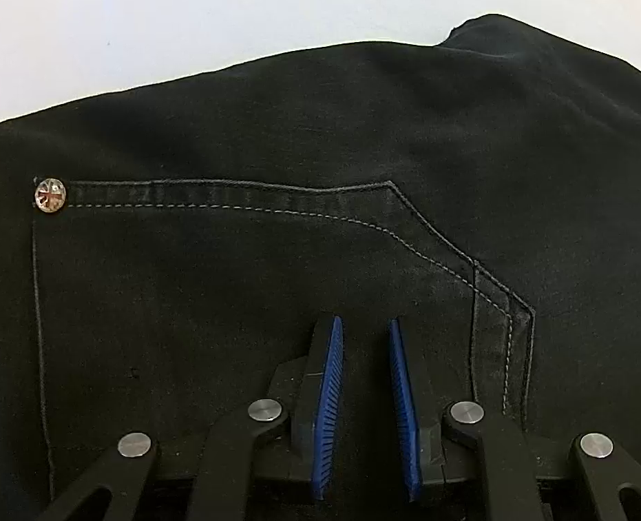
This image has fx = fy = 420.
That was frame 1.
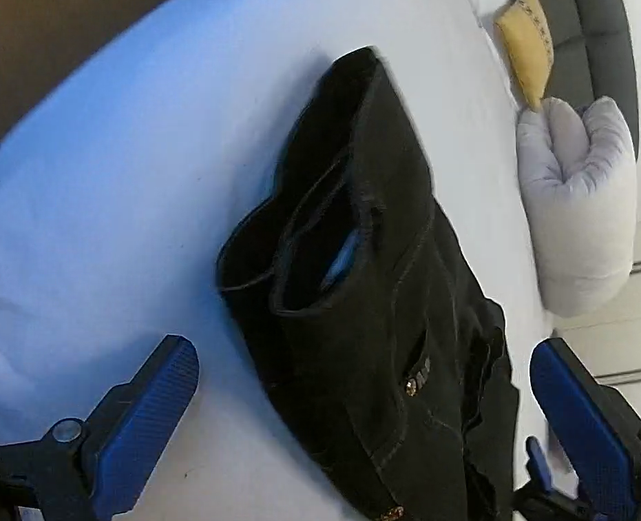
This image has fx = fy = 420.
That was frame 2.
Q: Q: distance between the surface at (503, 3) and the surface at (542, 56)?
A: Roughly 0.262 m.
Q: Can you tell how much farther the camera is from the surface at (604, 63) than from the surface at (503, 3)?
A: Roughly 0.295 m.
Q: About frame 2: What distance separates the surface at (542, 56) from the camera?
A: About 1.371 m.
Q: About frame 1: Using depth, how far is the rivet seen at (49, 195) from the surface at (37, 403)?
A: 0.068 m or so.
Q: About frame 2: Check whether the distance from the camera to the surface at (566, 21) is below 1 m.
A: no
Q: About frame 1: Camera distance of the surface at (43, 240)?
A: It's about 0.118 m away.
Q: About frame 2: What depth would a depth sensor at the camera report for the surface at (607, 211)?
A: I'd estimate 1.171 m.
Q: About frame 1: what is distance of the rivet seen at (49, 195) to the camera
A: The rivet seen at (49, 195) sits about 0.123 m away.
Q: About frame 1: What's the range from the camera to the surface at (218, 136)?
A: 0.140 m.
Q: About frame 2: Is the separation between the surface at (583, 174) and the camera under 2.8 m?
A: yes
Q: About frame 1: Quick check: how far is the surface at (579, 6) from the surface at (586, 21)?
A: That's roughly 0.031 m.
